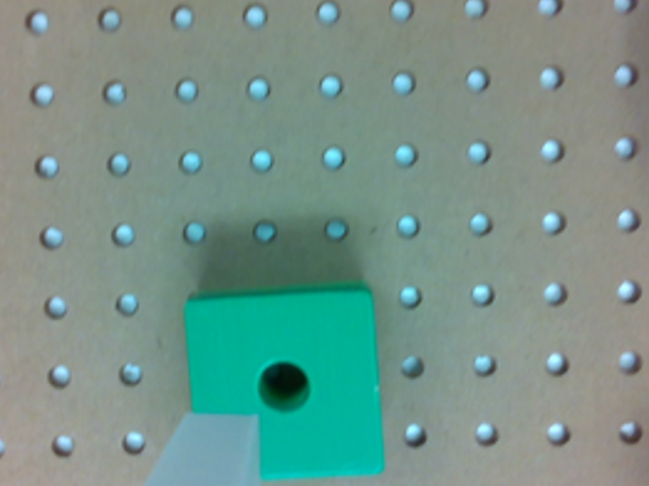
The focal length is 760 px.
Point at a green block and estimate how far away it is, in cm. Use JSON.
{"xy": [288, 355], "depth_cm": 24.0}
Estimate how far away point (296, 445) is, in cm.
24.2
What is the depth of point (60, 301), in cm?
27.0
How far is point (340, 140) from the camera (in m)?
0.265
